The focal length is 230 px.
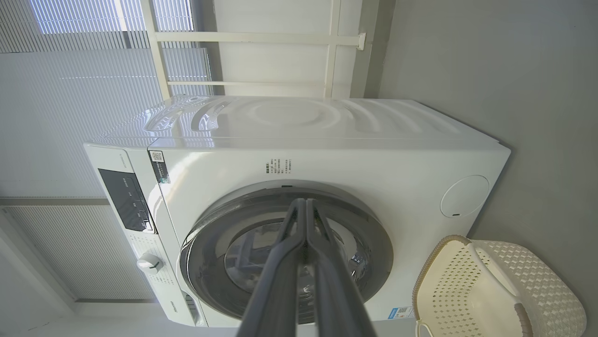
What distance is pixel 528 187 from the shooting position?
41.0 cm

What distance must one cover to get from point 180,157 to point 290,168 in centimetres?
19.0

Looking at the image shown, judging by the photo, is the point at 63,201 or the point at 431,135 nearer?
the point at 431,135

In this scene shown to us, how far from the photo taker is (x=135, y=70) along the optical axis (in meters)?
1.011

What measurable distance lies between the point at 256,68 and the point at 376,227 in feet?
3.103

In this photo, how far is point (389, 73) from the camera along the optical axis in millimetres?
961

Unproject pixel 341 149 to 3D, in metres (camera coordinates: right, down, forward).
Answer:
(0.074, -0.033, 0.402)

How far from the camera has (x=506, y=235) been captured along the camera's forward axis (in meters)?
0.447

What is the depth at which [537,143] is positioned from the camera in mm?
393

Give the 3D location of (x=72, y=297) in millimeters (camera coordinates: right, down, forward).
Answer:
(-1624, 923, 1530)

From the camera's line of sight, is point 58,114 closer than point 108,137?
No

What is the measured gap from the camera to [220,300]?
0.552 metres

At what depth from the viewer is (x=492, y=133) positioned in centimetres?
48.1

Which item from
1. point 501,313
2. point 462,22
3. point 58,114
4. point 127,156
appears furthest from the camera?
point 58,114

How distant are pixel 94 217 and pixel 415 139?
165.3cm

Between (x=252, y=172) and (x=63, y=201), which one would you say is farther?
(x=63, y=201)

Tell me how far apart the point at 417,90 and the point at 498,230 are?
1.643 ft

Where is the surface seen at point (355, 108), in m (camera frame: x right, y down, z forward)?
(0.154, -0.164, 0.627)

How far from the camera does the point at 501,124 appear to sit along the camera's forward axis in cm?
46.5

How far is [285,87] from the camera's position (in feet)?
3.711

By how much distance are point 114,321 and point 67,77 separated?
5.155ft

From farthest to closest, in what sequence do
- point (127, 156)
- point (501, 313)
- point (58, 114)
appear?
point (58, 114) → point (501, 313) → point (127, 156)

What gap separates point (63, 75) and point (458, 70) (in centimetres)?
155.8
